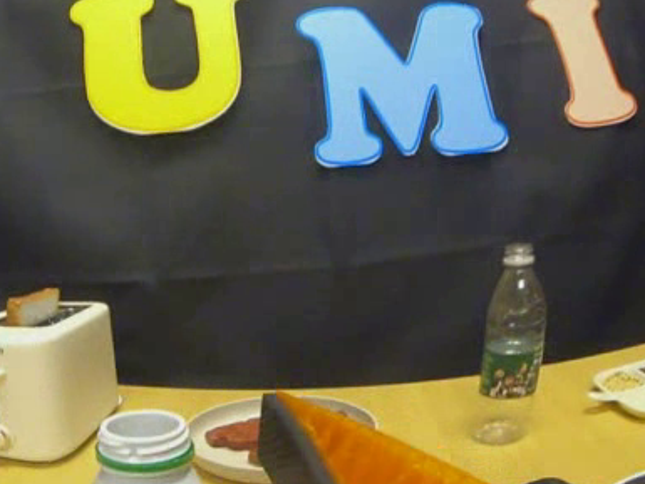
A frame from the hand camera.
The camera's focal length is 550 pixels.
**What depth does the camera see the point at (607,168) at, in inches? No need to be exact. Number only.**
31

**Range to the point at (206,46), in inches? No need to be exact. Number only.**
29

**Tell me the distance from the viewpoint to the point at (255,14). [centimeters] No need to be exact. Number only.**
74

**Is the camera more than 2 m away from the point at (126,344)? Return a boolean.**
False

